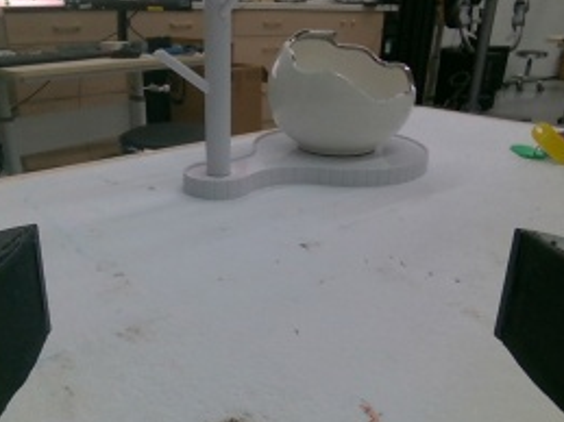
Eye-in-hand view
what depth is the surface at (373, 140) at
A) 0.108 metres B) 0.875 metres C) 0.216 metres D) 0.435 metres
Answer: D
what depth is the surface at (467, 240) at
A) 0.554 metres B) 0.324 metres
Answer: B
what depth is the surface at (508, 179) at
A) 0.181 metres B) 0.285 metres C) 0.447 metres
Answer: C
what depth is the surface at (321, 194) at
A) 0.233 metres B) 0.394 metres
Answer: B
